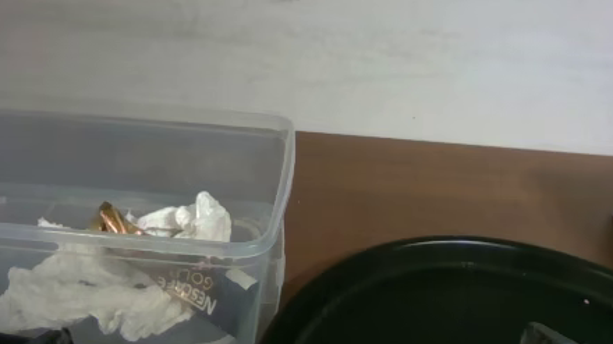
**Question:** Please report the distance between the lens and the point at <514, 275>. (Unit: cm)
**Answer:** I'd estimate 38.1 centimetres.

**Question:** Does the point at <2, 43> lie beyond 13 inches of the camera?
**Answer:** yes

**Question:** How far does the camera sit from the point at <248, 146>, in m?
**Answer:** Approximately 0.396 metres.

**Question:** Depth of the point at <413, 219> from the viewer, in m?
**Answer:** It's about 0.457 metres away.

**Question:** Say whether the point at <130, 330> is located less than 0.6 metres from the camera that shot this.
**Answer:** yes

